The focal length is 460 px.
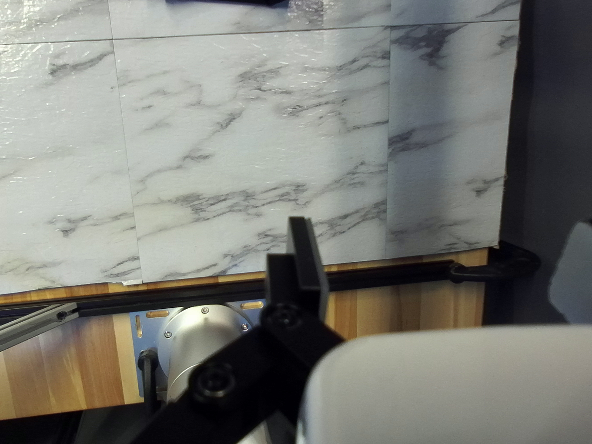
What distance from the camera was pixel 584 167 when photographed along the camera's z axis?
0.559m

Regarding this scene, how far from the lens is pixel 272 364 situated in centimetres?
10.0

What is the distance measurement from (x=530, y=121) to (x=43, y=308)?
0.642 meters

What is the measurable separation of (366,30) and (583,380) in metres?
0.509

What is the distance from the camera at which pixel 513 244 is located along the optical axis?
25.80 inches

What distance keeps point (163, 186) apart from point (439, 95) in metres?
0.341

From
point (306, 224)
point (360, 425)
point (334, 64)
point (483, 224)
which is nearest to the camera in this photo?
point (360, 425)

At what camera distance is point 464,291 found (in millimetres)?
645

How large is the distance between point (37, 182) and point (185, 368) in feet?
0.860

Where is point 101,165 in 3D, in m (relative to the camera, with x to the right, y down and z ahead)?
(-0.218, -0.063, 0.493)

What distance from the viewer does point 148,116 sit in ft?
1.615

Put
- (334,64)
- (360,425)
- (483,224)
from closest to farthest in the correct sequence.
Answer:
(360,425) → (334,64) → (483,224)

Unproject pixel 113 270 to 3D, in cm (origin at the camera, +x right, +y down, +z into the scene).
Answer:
(-21.7, 5.8, 52.5)

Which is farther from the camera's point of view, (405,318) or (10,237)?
(405,318)

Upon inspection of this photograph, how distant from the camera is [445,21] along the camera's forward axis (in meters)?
0.541

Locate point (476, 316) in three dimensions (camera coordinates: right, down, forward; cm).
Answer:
(24.5, 13.0, 66.0)

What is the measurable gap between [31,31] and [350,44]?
1.120 ft

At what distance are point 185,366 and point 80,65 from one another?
33.3 centimetres

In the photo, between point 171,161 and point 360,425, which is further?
point 171,161

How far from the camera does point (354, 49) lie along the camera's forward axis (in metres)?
0.526

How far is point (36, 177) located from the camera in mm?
480

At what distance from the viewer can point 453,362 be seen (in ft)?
0.253

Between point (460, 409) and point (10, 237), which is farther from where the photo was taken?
point (10, 237)
